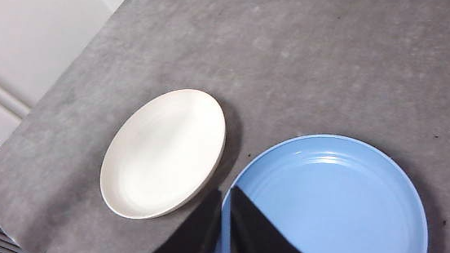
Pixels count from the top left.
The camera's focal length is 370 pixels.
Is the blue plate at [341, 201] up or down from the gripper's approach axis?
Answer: Go down.
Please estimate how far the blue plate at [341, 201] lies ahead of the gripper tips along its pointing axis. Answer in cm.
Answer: 20.7 cm more.
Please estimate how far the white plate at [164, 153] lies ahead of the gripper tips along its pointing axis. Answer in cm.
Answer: 35.9 cm more.
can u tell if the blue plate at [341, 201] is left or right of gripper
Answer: Easy: right.
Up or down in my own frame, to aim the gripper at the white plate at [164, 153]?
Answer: Shift down.
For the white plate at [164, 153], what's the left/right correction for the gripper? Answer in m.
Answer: 0.085 m to the left, more or less.
